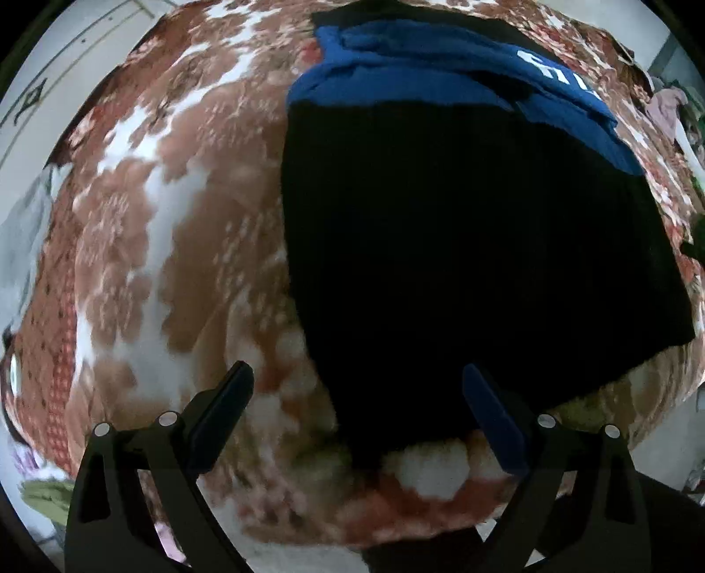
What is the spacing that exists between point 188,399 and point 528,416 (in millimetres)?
195

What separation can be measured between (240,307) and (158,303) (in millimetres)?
79

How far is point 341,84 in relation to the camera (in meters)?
0.226

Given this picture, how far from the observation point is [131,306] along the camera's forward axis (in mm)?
170

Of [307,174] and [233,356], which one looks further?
[307,174]

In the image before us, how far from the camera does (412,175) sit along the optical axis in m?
0.185

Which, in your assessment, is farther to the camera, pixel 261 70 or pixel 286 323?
pixel 261 70

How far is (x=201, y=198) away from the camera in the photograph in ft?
0.647

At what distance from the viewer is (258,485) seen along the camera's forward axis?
13.4 centimetres

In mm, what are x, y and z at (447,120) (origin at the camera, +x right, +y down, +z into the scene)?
(86, -164, 213)

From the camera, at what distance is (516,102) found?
0.246 m

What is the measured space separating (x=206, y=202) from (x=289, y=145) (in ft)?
0.277

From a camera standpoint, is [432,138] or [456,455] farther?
[432,138]

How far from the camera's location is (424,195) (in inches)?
7.09

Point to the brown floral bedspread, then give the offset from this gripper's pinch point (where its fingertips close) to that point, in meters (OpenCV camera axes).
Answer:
[176, 247], offset (-0.149, -0.070, 0.054)

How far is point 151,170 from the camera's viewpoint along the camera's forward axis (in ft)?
0.704

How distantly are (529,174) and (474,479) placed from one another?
25.5cm

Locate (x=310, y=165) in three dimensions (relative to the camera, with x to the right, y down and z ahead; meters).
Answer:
(-0.036, -0.095, 0.187)
